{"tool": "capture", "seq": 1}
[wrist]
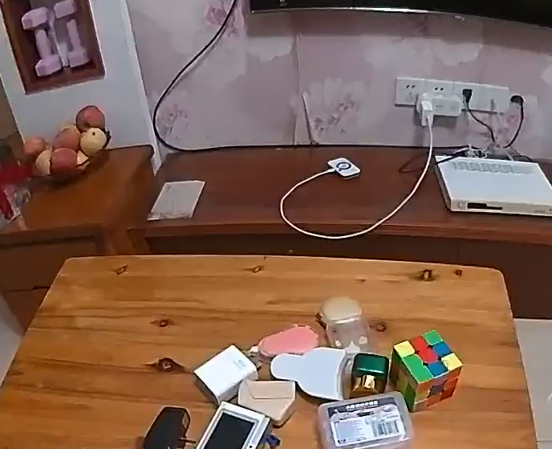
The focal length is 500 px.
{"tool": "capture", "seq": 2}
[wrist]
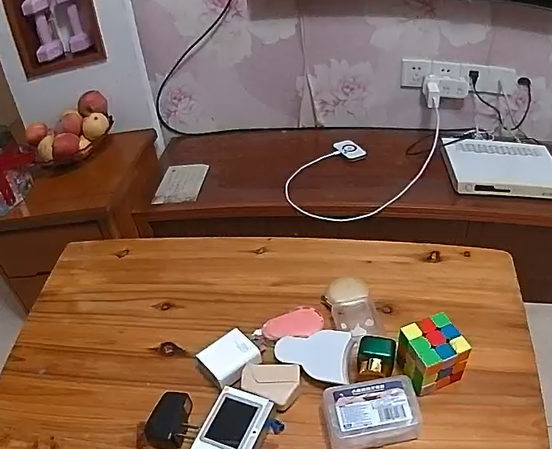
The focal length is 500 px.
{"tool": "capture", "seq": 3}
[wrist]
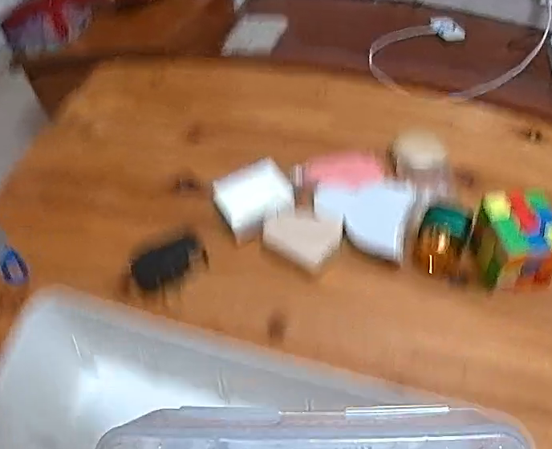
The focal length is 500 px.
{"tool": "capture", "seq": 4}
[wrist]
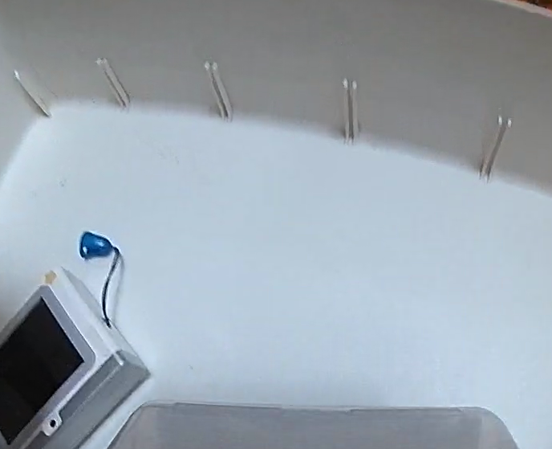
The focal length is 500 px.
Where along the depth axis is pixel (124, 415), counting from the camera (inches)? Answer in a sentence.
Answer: The distance between the lens and pixel (124, 415) is 6.7 inches.
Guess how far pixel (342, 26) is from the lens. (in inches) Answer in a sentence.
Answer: Pixel (342, 26) appears at a camera distance of 6.1 inches.
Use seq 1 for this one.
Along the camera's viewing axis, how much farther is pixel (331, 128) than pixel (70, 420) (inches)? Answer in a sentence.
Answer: Along the optical axis, pixel (331, 128) is offset behind pixel (70, 420) by 38.2 inches.
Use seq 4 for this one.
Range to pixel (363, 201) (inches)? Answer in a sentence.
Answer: The estimated depth of pixel (363, 201) from the camera is 7.5 inches.
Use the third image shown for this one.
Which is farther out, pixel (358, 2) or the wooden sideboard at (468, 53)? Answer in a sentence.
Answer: As for pixel (358, 2) and the wooden sideboard at (468, 53), the farther away is pixel (358, 2).
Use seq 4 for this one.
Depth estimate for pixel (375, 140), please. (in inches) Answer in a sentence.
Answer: The depth of pixel (375, 140) is 7.9 inches.
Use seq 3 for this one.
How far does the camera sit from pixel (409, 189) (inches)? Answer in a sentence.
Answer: Pixel (409, 189) sits 16.2 inches from the camera.
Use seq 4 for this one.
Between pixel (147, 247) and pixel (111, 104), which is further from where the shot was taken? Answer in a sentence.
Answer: From the camera's viewpoint, the farther of pixel (111, 104) and pixel (147, 247) is pixel (111, 104).
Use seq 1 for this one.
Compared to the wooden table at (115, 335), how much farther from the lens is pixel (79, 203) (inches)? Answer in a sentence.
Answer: The depth offset of pixel (79, 203) relative to the wooden table at (115, 335) is 23.8 inches.
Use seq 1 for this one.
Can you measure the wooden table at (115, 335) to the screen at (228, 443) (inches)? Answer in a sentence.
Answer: Measured in 3D, the distance from the wooden table at (115, 335) to the screen at (228, 443) is 9.1 inches.
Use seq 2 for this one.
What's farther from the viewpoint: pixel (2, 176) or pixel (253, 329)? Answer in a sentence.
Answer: Measured from the camera, the farther of pixel (2, 176) and pixel (253, 329) is pixel (2, 176).
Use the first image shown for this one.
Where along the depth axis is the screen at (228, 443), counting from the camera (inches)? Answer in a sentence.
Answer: The depth at the screen at (228, 443) is 16.9 inches.
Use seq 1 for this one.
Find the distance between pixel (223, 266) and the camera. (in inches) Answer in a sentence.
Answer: Pixel (223, 266) has a depth from the camera of 26.3 inches.
